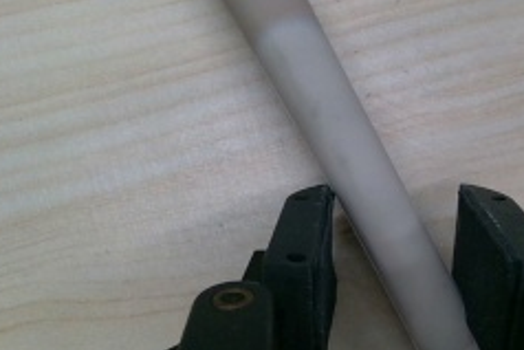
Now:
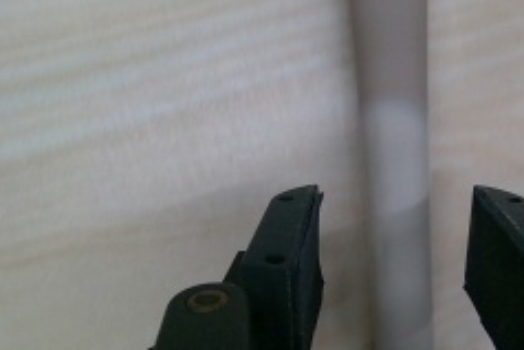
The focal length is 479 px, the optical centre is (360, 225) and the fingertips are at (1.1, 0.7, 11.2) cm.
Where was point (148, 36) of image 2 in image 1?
[144, 94]
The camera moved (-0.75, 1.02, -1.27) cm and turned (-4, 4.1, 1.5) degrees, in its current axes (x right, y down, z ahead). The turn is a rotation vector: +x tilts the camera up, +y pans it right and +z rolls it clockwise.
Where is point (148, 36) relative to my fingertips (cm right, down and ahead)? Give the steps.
Same point in image 1: (144, 94)
Lens distortion: small
Without the rotation = (144, 94) rotated by (4, -4.1, -1.5) degrees = (92, 58)
Disparity in x = 92 - 148 = -56 px
Pixels from centre = 92 - 360 = -268 px
Depth = (focal length * move right - pixels from centre * move ahead) / disparity = (479 * (-0.75) - (-268) * (-1.27)) / (-56) = (-359.25 - 340.36) / (-56) = -699.61 / (-56) = 12.5 cm
Right of the camera = (x - centre x) * depth / focal length = (148 - 360) * 12.5 / 479 = -5.5 cm
Down from the camera = (y - centre y) * depth / focal length = (36 - 225) * 12.5 / 479 = -4.9 cm
From the fingertips = (right, down, depth) - fingertips = (-5.5, -4.9, 12.5) - (1.1, 0.7, 11.2) = (-6.6, -5.6, 1.3) cm
Would closing now pinch that exact spot? no
